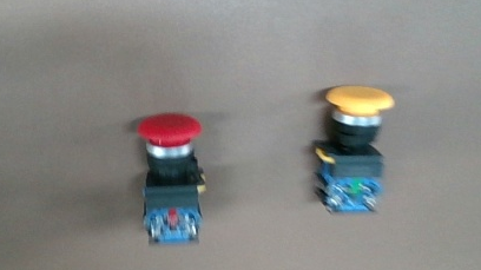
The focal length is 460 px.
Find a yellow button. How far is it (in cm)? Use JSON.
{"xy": [354, 100], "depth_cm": 27.1}
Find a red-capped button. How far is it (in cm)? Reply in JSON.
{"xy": [165, 130], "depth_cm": 27.0}
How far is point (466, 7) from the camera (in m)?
0.286
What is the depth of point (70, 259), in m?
0.319
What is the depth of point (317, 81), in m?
0.293
